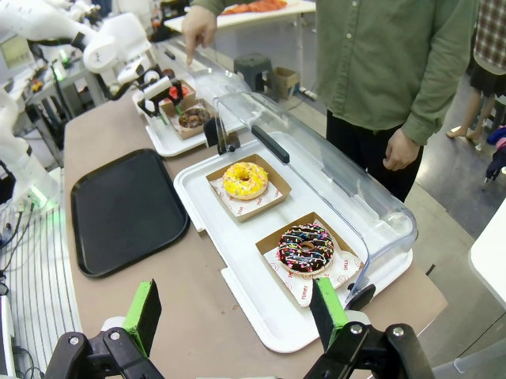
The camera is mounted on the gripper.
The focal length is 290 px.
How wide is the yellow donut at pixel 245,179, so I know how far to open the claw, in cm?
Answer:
approx. 9.0 cm
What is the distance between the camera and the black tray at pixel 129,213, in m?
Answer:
approx. 0.605 m
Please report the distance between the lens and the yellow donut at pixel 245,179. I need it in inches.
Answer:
approx. 23.8 in
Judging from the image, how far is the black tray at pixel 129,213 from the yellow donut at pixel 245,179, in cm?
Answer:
approx. 27.4 cm
